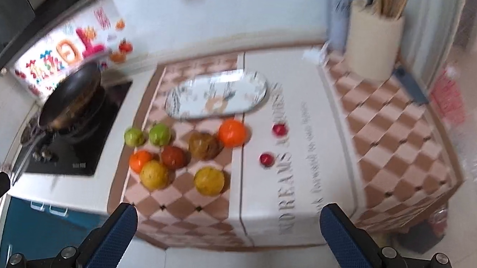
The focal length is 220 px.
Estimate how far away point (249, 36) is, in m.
0.67
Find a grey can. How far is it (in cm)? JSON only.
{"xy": [337, 14], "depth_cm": 48.5}
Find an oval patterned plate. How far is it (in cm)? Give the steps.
Location: (215, 99)
Edge pixels: (164, 104), (268, 86)
Apparent span = sqrt((268 - 164)^2 + (104 - 86)^2) = 106 px
Physical span: about 28.9 cm
Depth = focal length * physical span / apparent span = 220 * 28.9 / 106 = 60.0 cm
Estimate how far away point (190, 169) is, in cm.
48.3
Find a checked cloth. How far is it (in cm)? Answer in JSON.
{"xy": [390, 149], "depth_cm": 38.9}
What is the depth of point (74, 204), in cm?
49.7
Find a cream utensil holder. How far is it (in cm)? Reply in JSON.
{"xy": [374, 42], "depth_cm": 40.0}
